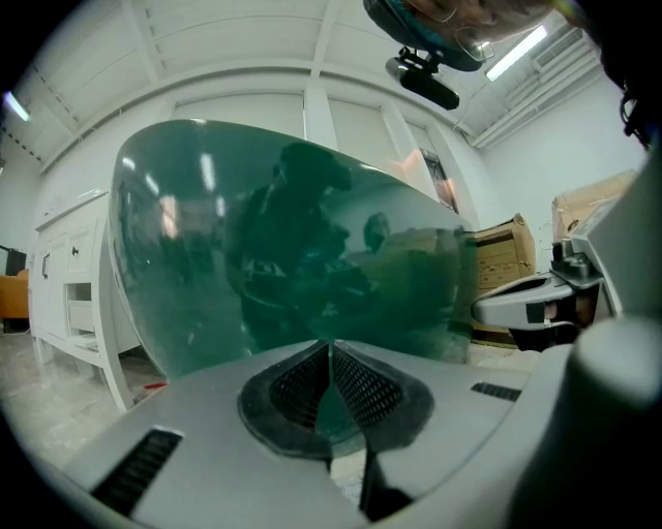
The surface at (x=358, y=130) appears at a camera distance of 4.7 ft.
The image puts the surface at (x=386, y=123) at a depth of 5.0 ft.
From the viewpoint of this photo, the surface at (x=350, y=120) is 4.7 ft away.
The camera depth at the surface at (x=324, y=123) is 3.8 ft.
